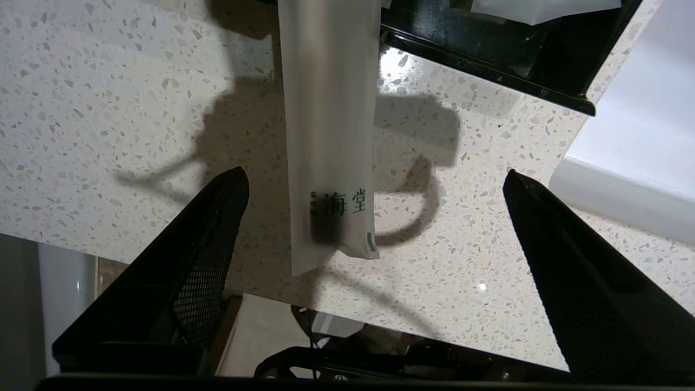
[request] What's the depth of point column 68, row 312 in this frame?
[reply] roughly 55.2 centimeters
[request] Say the depth of point column 201, row 243.
[reply] roughly 9.3 centimeters
[request] which one closer to camera, point column 519, row 24 or point column 181, row 100?
[reply] point column 519, row 24
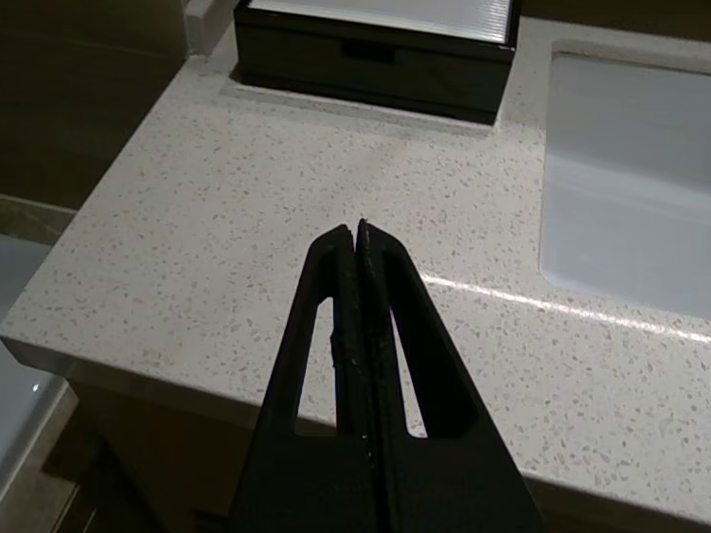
[request] What's the depth of point column 589, row 161 in this frame?
[reply] roughly 66.0 centimeters
[request] Say the depth of point column 660, row 279.
[reply] roughly 60.2 centimeters
[request] which one closer to camera, point column 477, row 491 or point column 20, row 151?
[reply] point column 477, row 491
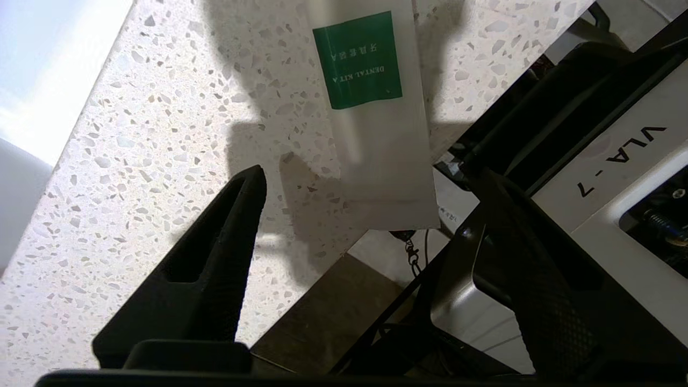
[request] What's the depth of point column 75, row 232 in this frame?
[reply] roughly 16.5 centimeters
[request] Say the depth of point column 666, row 276.
[reply] roughly 17.3 centimeters
[request] which one closer to camera, point column 303, row 280 or point column 217, row 122?
[reply] point column 217, row 122
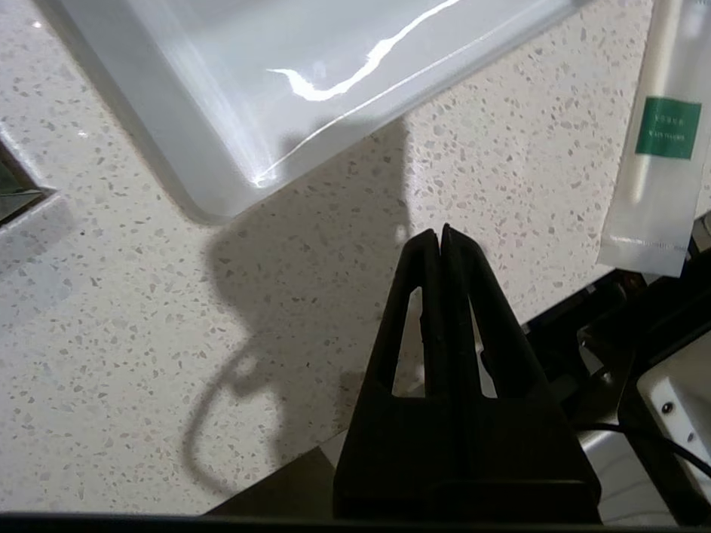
[request] What's the depth of point column 73, row 295 in this frame?
[reply] roughly 25.8 centimeters
[request] Say the depth of point column 99, row 412.
[reply] roughly 27.0 centimeters
[request] which one closer to camera, point column 652, row 96 or point column 190, row 470?
[reply] point column 652, row 96
